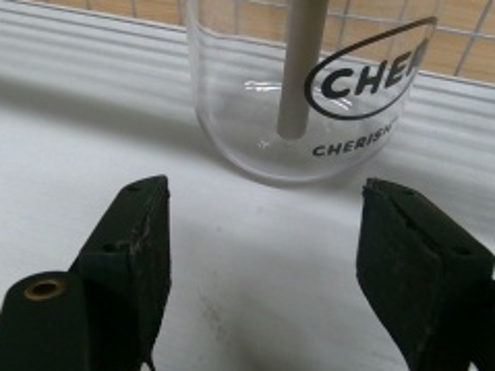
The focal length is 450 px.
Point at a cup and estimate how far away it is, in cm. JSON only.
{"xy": [313, 19], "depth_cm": 10.0}
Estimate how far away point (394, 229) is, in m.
0.085
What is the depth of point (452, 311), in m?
0.072
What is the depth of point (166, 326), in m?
0.125
